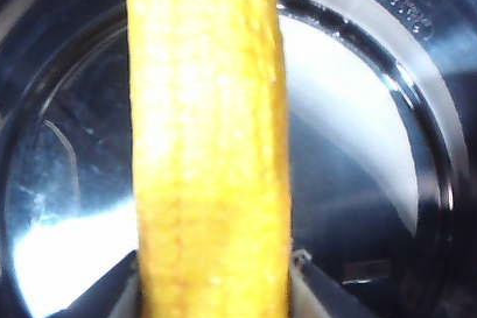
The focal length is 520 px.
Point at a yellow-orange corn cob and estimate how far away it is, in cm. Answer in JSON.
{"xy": [209, 153], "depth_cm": 10.5}
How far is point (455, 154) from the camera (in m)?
0.179
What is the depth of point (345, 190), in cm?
18.5
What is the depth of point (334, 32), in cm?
18.2
